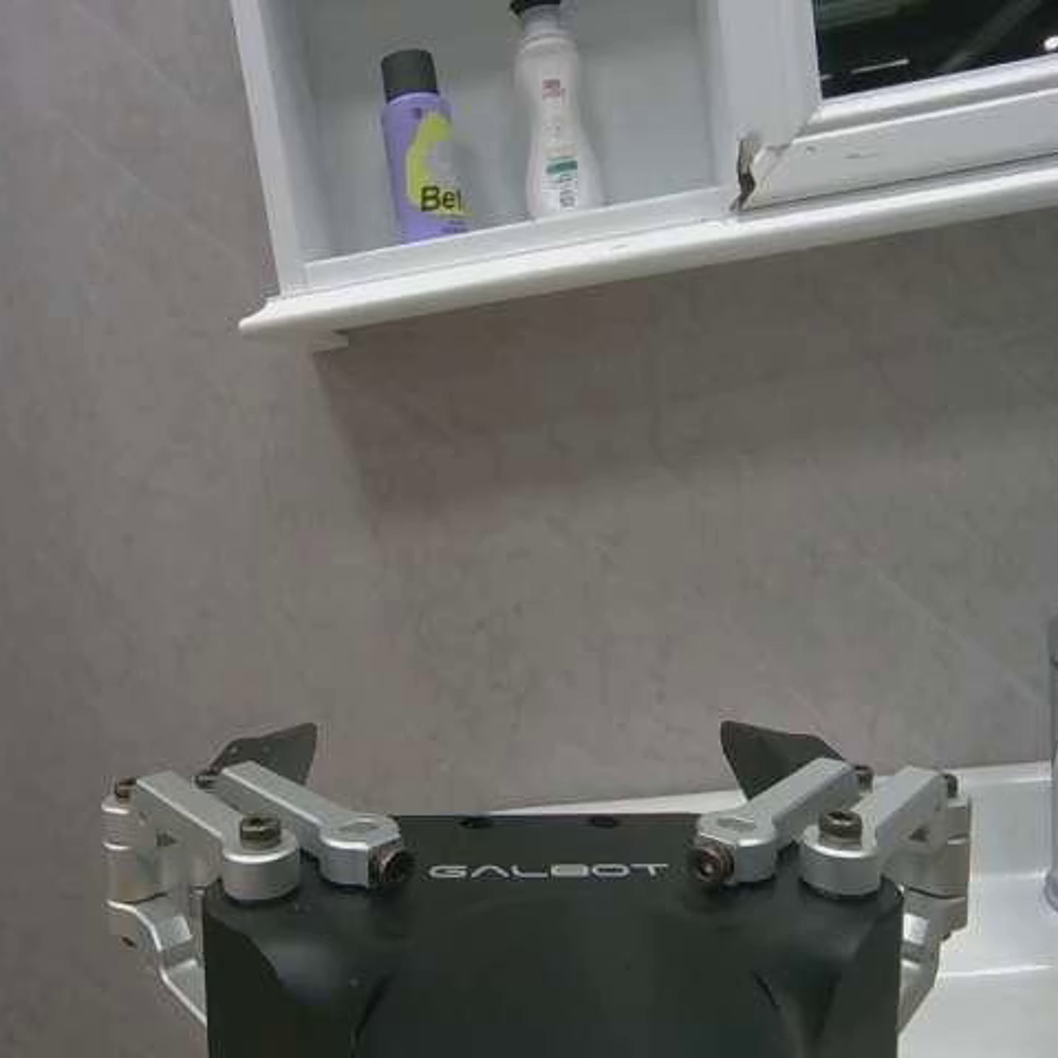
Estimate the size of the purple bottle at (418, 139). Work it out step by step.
Actual size ≈ 11.5 cm
Edge pixels: (404, 51), (435, 238)
Size in the image = √((435 - 404)² + (238 - 51)²) = 190 px
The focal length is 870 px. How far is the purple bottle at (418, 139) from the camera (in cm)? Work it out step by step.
Distance from the camera = focal length × actual size / size in the image = 870 × 11.5 / 190 = 52.7 cm
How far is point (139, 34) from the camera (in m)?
0.625
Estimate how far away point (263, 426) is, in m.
0.649
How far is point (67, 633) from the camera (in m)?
0.698
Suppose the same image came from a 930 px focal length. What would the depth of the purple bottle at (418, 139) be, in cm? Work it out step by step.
Distance from the camera = focal length × actual size / size in the image = 930 × 11.5 / 190 = 56.3 cm
